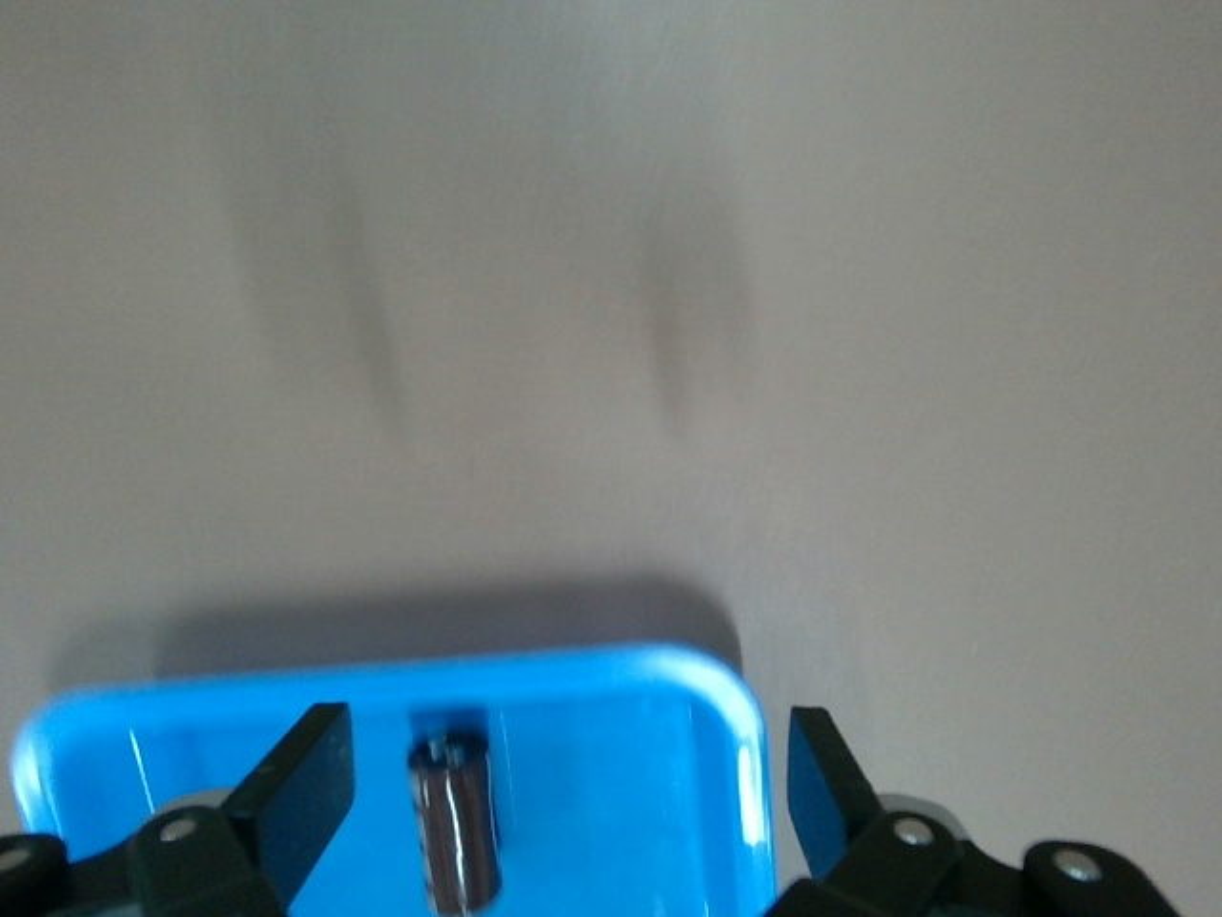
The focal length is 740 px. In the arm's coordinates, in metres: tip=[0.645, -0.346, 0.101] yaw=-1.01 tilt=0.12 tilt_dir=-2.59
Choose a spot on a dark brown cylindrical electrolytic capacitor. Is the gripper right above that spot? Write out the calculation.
Dark brown cylindrical electrolytic capacitor: at (447, 765)
Going straight down, the gripper lands at: (588, 577)
Error right in the image ≈ -0.050 m
Error up in the image ≈ -0.059 m
Image right, in the arm's axes = (cos(yaw), sin(yaw)) = (cos(-1.01), sin(-1.01)) = (0.532, -0.847)
Image up, in the arm's axes = (-sin(yaw), cos(yaw)) = (0.847, 0.532)
Move = error right × image right + error up × image up = -0.050 × (0.532, -0.847) + (-0.059) × (0.847, 0.532) = (-0.077, 0.011) m
Goal = tip + move = (0.645, -0.346) + (-0.077, 0.011) = (0.568, -0.335) m
Length of the move = √((-0.077)² + 0.011²) = 0.078 m
Lined up (within 0.02 m)? 0.078 ≥ 0.02, so no
